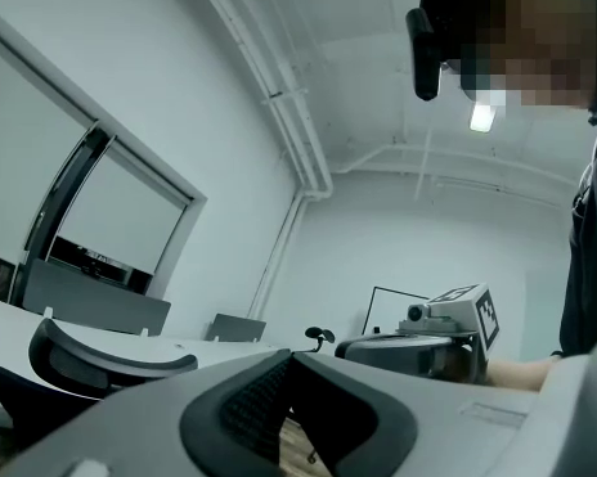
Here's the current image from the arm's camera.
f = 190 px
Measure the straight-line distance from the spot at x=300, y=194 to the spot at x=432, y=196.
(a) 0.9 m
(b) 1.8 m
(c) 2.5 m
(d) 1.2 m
b
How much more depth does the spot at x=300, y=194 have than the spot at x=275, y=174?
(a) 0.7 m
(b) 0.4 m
b
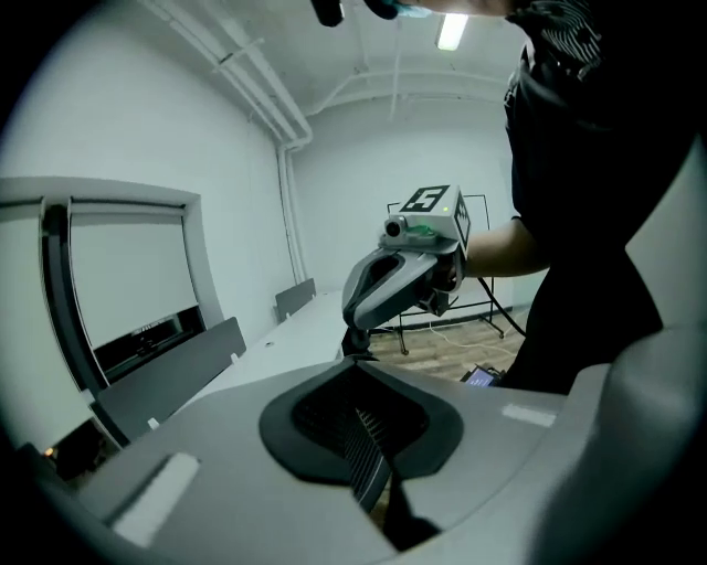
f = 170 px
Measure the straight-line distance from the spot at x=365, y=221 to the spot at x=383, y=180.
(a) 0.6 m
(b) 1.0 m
a
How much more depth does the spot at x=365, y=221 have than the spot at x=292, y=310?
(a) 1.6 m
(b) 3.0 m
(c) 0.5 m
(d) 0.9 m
c
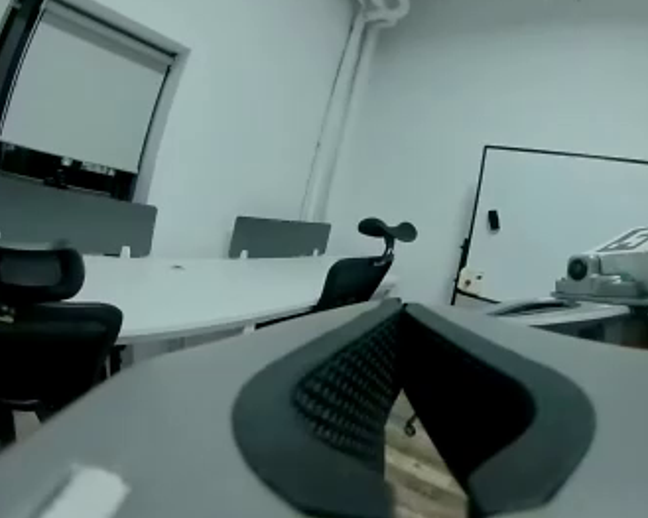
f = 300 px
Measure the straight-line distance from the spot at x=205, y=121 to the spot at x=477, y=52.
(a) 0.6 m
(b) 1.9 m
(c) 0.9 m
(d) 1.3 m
b
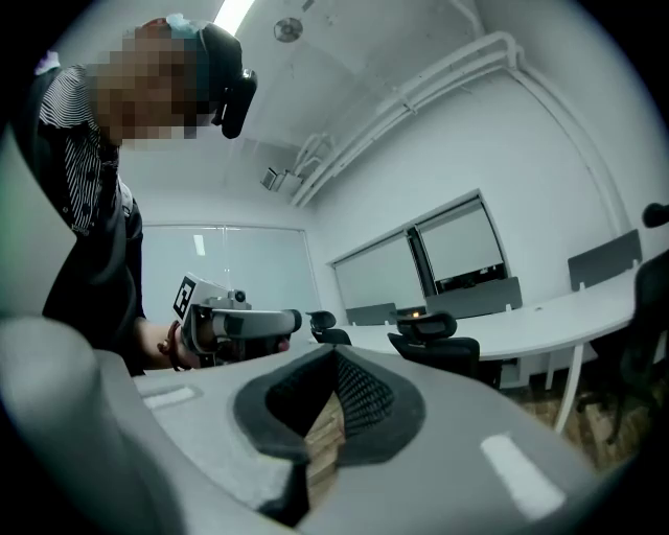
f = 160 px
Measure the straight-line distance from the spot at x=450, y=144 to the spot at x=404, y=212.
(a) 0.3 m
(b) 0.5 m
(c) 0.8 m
c
